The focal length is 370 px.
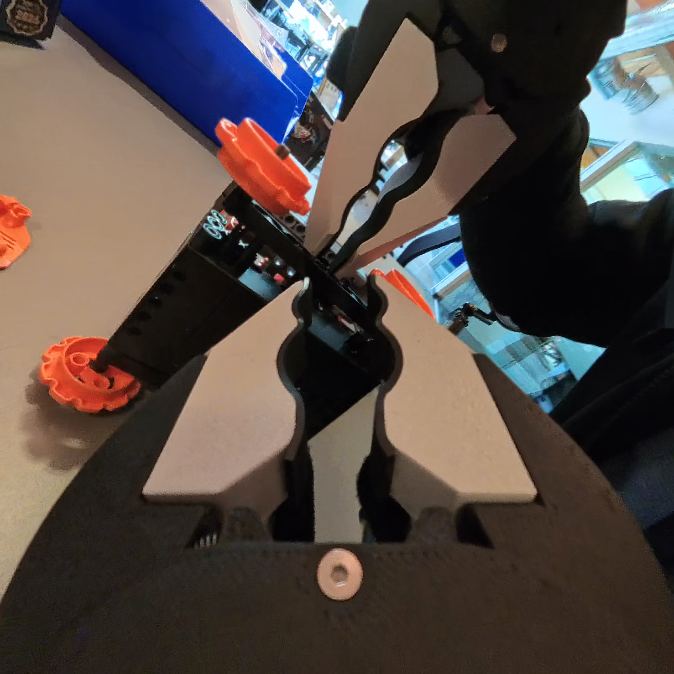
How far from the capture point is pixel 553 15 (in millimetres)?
126

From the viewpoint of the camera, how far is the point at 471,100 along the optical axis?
0.154m

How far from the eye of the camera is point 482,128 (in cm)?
14.5

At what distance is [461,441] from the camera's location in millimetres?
72

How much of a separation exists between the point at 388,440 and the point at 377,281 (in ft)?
0.217

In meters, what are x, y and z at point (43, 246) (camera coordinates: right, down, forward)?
(-0.157, -0.049, 0.197)

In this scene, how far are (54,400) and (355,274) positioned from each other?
5.75 inches

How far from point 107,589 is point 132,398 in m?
0.148

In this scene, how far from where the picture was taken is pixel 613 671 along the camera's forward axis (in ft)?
0.140

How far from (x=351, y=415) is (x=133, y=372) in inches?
7.08

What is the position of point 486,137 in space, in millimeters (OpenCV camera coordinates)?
(62, -82, 146)

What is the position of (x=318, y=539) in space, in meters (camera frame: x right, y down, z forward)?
(-0.010, 0.115, 0.215)

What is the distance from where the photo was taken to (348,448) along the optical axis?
0.277 metres

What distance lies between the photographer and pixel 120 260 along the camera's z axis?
9.00 inches

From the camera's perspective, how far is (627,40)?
272.8cm

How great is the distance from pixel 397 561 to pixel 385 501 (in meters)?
0.215

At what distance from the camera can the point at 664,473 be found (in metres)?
0.201

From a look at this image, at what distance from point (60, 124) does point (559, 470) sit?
352 mm
